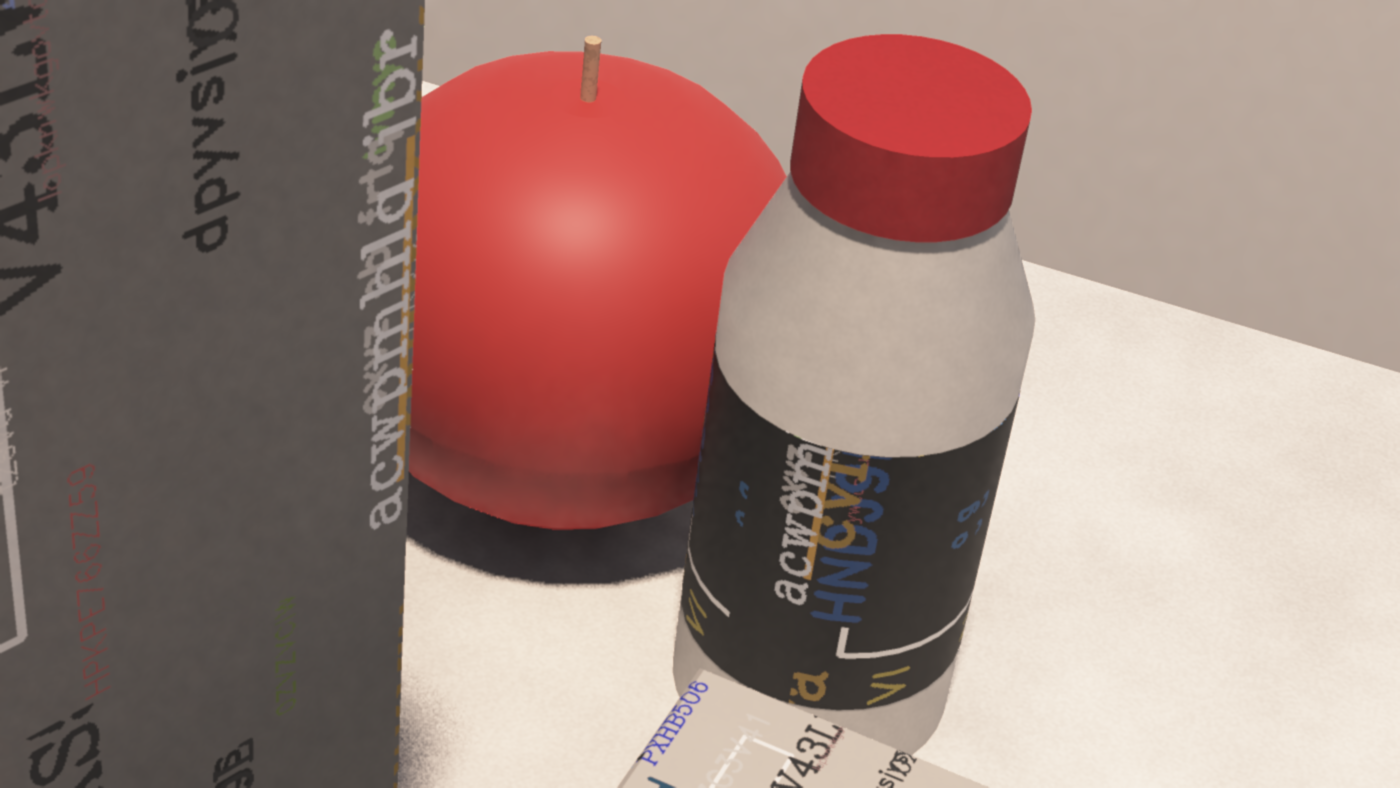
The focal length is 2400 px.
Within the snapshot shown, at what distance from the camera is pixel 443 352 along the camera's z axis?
35.5cm

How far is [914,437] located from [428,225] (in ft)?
0.275

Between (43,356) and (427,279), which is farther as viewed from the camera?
(427,279)

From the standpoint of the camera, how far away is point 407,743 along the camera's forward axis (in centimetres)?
35.7

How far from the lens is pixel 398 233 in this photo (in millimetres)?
244

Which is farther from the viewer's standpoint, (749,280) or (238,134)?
(749,280)

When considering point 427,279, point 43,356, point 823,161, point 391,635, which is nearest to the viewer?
point 43,356

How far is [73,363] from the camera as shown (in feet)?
0.722

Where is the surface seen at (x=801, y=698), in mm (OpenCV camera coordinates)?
(15, 44, 350)

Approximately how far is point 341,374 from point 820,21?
1.776 feet

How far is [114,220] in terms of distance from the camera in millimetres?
215

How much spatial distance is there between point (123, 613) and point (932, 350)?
0.116 metres

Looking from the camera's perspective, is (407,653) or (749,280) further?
(407,653)

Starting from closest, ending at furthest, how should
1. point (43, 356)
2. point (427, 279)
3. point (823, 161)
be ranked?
point (43, 356) < point (823, 161) < point (427, 279)

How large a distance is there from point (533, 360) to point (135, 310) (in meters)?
0.132

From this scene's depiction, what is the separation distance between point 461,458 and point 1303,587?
0.146 metres

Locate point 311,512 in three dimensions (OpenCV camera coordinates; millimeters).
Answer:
(-42, 13, 257)

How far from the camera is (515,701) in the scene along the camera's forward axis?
0.366m

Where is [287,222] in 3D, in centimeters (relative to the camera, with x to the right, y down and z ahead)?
(-4.0, -1.7, 23.1)

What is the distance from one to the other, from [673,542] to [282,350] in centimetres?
16.5

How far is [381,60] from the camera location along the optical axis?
0.751 feet

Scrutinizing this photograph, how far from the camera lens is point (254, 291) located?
233mm

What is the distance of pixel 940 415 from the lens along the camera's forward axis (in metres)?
0.318
